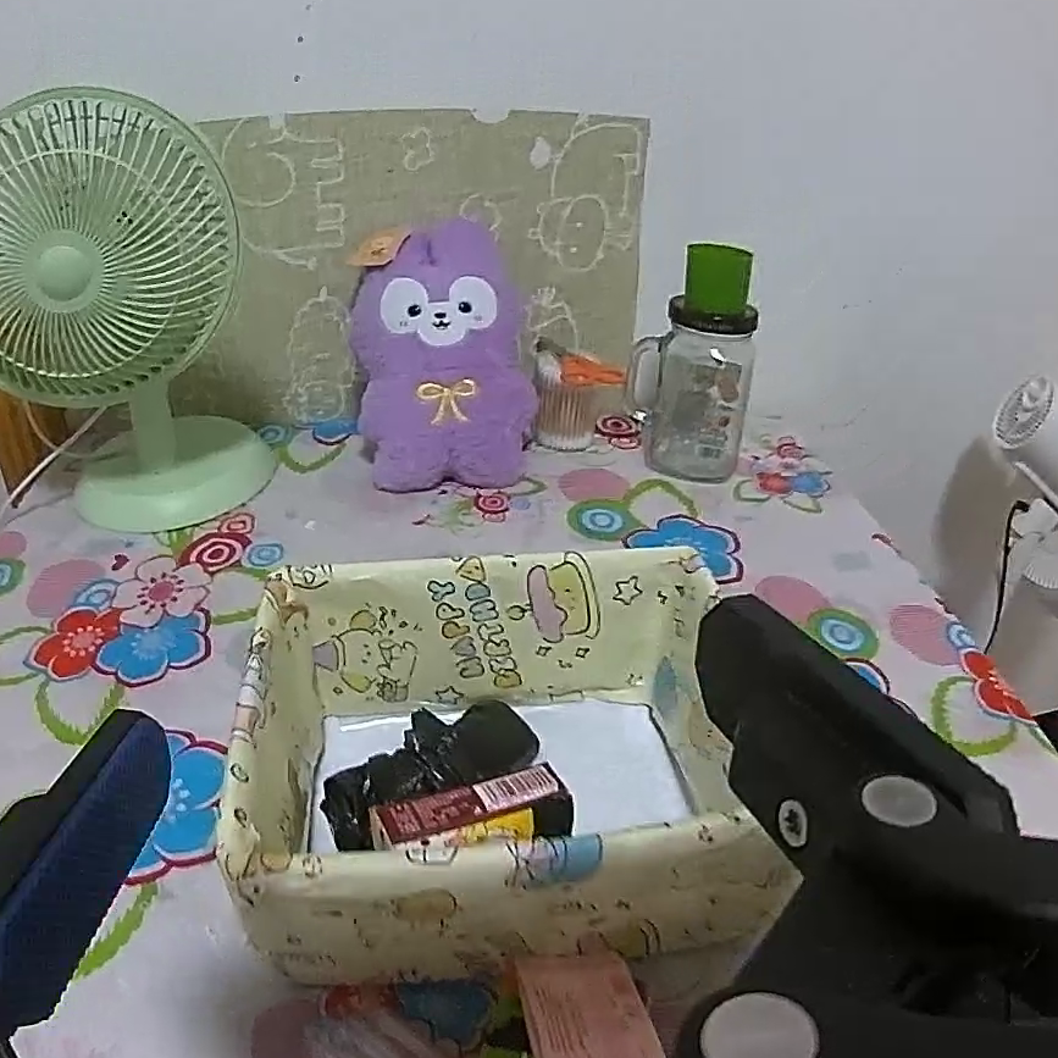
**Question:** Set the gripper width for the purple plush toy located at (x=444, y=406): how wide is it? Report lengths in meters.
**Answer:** I'd say 0.121 meters.

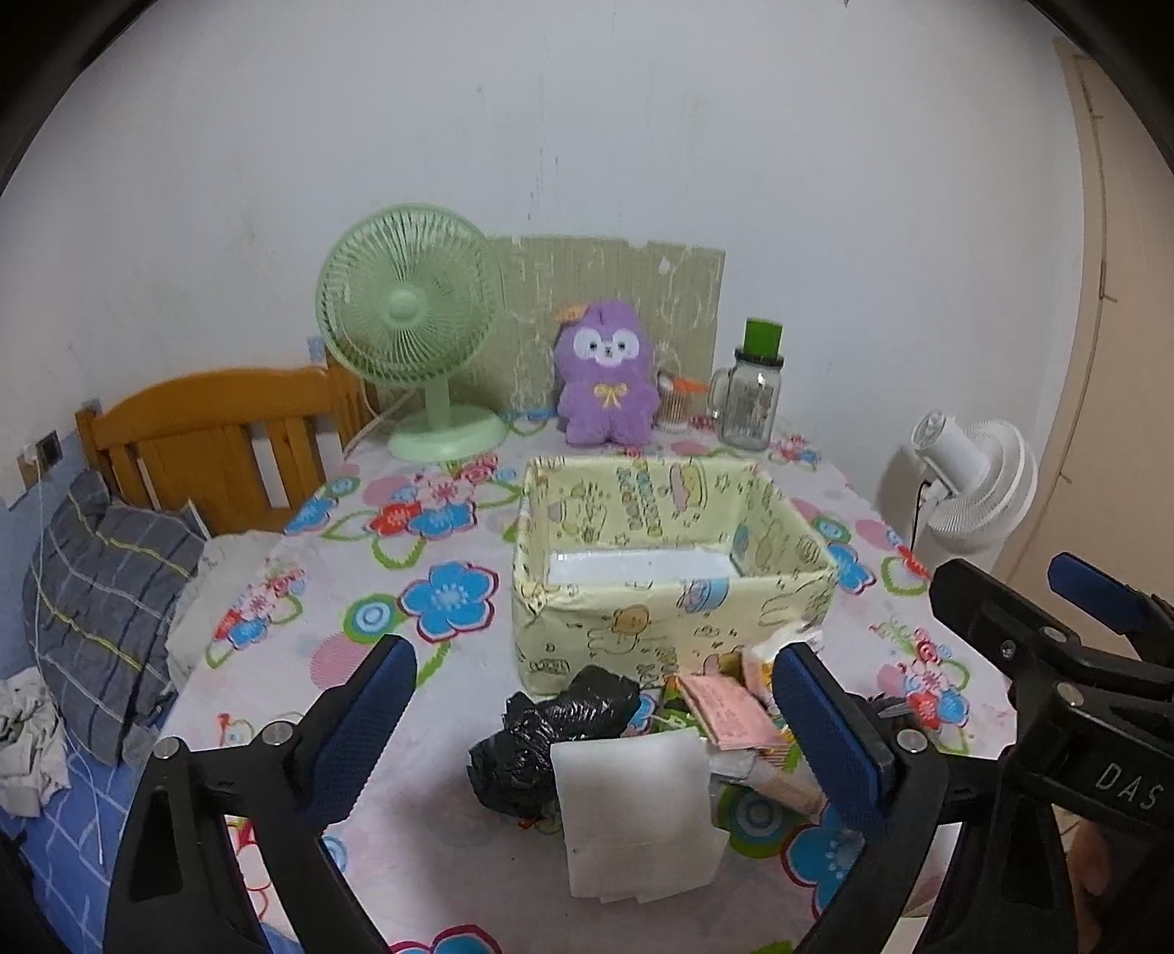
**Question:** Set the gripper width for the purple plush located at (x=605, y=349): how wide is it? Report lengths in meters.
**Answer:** I'd say 0.124 meters.

